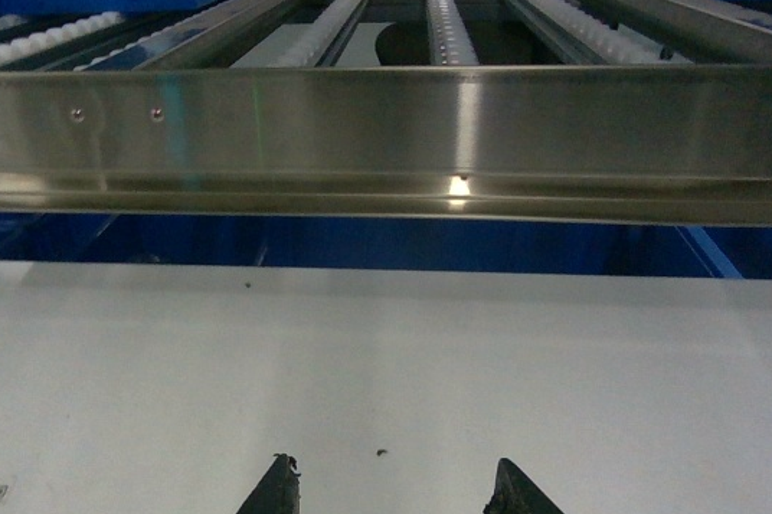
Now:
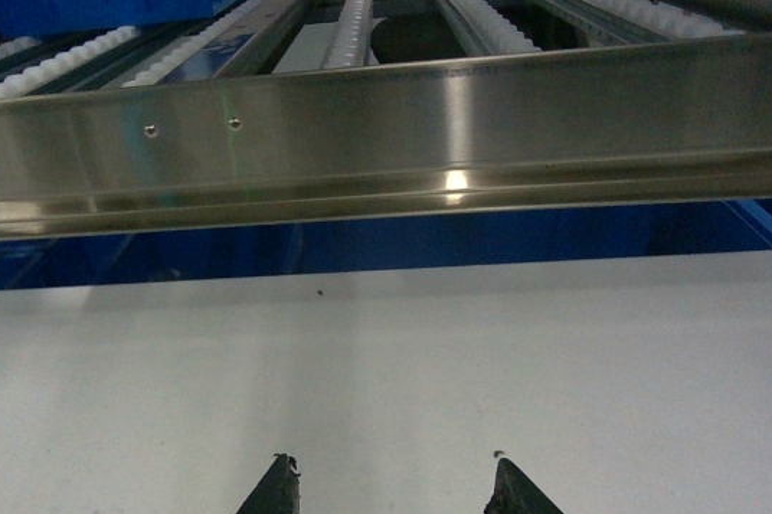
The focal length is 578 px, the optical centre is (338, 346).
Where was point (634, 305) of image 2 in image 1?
[546, 319]
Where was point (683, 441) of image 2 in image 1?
[560, 452]
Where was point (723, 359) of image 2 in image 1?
[619, 377]
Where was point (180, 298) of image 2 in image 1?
[115, 280]
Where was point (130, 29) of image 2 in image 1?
[114, 15]
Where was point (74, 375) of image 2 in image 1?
[0, 345]
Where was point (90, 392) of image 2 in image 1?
[11, 362]
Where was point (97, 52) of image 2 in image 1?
[74, 35]
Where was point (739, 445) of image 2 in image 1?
[613, 460]
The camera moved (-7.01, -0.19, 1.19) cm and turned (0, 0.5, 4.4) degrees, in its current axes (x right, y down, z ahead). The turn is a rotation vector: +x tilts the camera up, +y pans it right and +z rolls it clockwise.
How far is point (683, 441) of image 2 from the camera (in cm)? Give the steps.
In image 1: (560, 452)
Lens distortion: small
With the camera's turn undone = (560, 452) rotated by (0, -0.5, -4.4) degrees = (562, 435)
Disparity in x = 562 − 683 = -121 px
Pixels from centre = 562 − 338 = 224 px
Depth = (focal length × move right − pixels from centre × move ahead) ÷ disparity = (578 × (-7.01) − 224 × 1.19) ÷ (-121) = (-4051.78 − 266.56) ÷ (-121) = -4318.34 ÷ (-121) = 35.7 cm
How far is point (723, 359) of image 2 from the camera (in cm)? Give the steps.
In image 1: (619, 377)
Lens distortion: small
With the camera's turn undone = (619, 377) rotated by (0, -0.5, -4.4) degrees = (614, 356)
Disparity in x = 614 − 723 = -109 px
Pixels from centre = 614 − 338 = 276 px
Depth = (focal length × move right − pixels from centre × move ahead) ÷ disparity = (578 × (-7.01) − 276 × 1.19) ÷ (-109) = (-4051.78 − 328.44) ÷ (-109) = -4380.22 ÷ (-109) = 40.2 cm
